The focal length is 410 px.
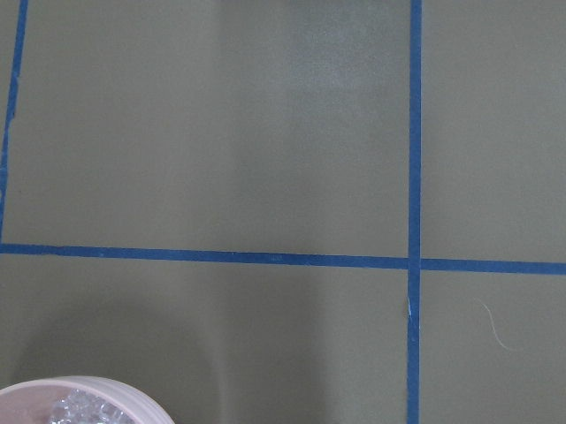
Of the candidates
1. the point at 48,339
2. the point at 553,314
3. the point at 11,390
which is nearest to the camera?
the point at 11,390

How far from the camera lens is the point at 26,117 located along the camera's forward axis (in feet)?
1.368

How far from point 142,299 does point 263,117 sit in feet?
0.672

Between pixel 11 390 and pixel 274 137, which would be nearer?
pixel 11 390

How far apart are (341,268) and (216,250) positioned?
11.7cm

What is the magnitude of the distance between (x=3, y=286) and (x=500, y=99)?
0.502 m

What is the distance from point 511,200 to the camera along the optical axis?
0.354m

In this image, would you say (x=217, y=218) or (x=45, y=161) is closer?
(x=217, y=218)

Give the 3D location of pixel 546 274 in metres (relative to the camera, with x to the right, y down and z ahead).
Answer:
(0.223, 0.054, 0.345)

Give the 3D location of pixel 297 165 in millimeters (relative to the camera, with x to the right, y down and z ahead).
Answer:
(13, -42, 379)

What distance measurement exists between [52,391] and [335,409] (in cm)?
23.1

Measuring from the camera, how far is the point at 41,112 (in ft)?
1.363

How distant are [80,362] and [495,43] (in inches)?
19.06

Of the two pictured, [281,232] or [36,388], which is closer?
[36,388]

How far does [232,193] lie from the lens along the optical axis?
0.384 meters

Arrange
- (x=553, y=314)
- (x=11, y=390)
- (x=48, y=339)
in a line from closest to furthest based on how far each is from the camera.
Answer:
1. (x=11, y=390)
2. (x=553, y=314)
3. (x=48, y=339)

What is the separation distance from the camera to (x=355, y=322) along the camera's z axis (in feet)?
1.179

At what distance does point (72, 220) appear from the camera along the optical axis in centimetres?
40.0

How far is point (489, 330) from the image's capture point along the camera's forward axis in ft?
1.136

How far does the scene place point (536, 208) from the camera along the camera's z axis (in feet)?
1.153

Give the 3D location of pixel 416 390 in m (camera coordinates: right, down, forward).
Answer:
(0.113, 0.154, 0.348)

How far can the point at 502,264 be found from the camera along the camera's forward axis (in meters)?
0.350

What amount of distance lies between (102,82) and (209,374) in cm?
30.3
